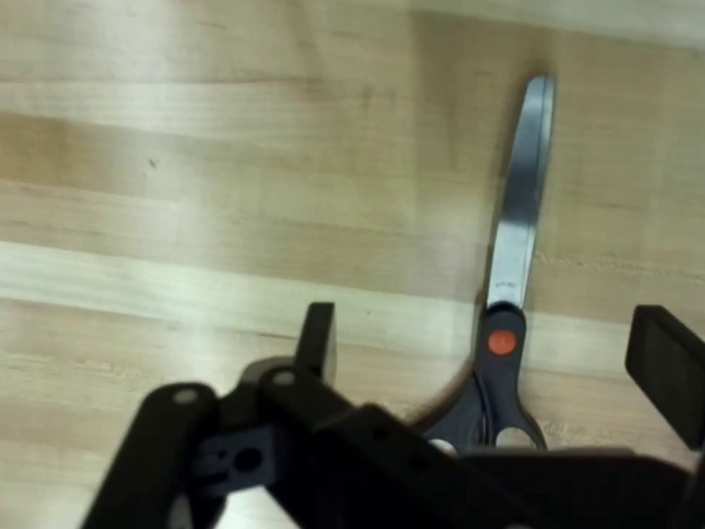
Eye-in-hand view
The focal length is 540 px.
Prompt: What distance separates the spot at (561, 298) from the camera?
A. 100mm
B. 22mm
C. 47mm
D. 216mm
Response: D

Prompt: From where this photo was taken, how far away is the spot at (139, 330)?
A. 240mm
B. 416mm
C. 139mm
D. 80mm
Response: A

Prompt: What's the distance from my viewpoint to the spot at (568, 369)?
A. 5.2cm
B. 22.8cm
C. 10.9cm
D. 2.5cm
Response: B

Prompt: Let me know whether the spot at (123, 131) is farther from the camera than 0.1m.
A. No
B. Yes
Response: B

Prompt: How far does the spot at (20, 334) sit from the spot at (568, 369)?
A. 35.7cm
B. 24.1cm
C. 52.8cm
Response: B

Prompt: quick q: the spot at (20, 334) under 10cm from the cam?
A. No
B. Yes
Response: A

